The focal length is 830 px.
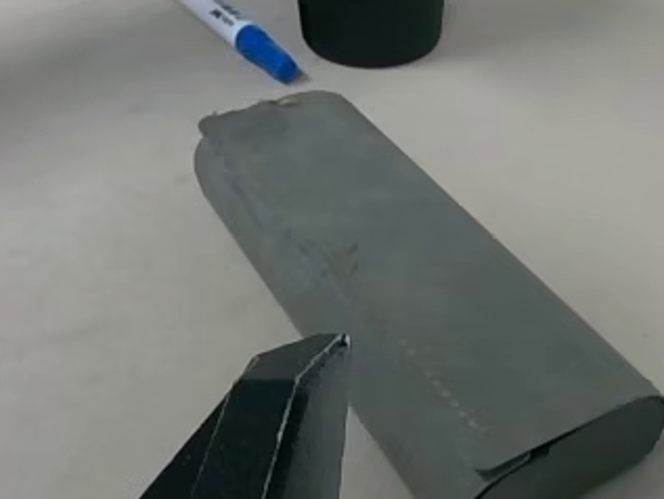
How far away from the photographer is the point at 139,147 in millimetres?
285

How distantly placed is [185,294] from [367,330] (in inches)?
2.68

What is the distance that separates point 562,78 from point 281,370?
0.257 m

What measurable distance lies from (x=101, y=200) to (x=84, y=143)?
33mm

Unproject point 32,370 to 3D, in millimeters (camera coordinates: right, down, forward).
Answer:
(-74, 30, 213)

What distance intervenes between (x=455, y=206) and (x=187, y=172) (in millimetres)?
98

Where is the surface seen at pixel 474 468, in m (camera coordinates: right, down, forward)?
(0.026, 0.041, 0.150)

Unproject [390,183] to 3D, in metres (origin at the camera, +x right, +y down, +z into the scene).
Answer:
(0.016, -0.018, 0.225)

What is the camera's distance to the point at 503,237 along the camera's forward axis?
0.243 meters

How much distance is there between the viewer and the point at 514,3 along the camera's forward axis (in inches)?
14.18

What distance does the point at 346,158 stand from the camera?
23.4 centimetres

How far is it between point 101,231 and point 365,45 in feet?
0.407

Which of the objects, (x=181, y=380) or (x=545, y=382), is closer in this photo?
(x=545, y=382)

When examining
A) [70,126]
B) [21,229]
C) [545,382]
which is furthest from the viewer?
[70,126]

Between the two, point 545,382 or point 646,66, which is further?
point 646,66

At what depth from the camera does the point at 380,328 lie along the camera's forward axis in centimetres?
18.3

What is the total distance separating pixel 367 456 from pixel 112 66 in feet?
0.667

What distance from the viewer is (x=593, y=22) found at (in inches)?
13.67

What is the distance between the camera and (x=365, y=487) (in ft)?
0.600

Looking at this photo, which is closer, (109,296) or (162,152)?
(109,296)

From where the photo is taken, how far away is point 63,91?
0.315m

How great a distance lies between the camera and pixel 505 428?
6.15 inches

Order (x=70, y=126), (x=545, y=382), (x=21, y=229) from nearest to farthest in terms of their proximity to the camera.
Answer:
1. (x=545, y=382)
2. (x=21, y=229)
3. (x=70, y=126)
